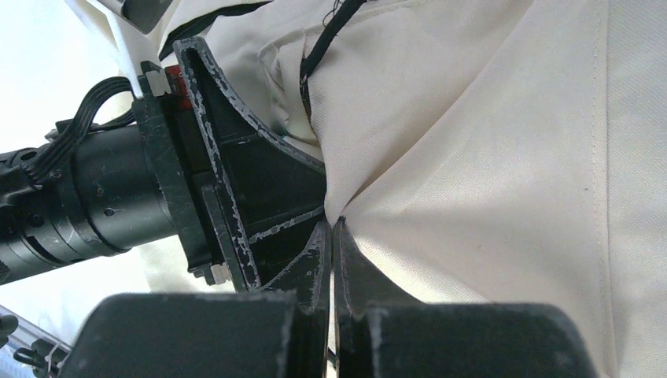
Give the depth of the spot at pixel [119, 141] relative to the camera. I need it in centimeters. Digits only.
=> 14.7
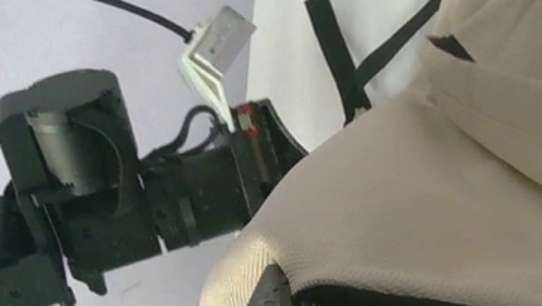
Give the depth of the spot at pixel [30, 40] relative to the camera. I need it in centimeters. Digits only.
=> 79.4
